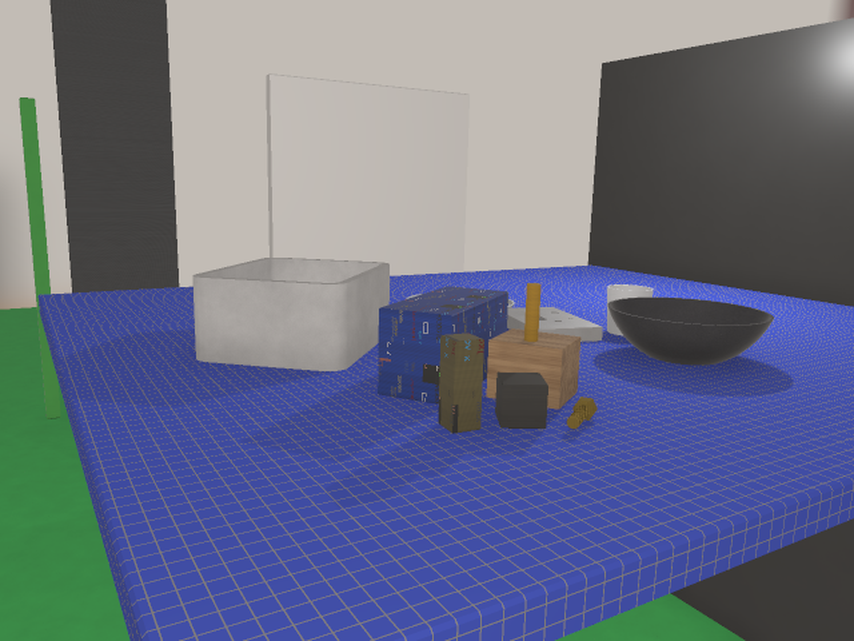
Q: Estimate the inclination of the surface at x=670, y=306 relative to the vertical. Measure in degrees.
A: approx. 26°
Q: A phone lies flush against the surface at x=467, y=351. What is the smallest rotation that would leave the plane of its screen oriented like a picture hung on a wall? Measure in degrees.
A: approx. 0°
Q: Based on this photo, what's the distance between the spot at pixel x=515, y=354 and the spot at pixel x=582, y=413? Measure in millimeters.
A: approx. 80 mm
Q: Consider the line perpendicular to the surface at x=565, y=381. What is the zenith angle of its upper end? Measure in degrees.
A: approx. 90°
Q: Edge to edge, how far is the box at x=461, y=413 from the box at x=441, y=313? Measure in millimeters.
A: approx. 35 mm
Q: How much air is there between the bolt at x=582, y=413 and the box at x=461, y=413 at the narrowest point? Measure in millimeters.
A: approx. 63 mm
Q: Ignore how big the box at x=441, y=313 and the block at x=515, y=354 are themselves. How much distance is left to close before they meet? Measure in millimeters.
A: approx. 19 mm
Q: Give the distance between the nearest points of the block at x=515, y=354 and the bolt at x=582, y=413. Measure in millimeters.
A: approx. 16 mm
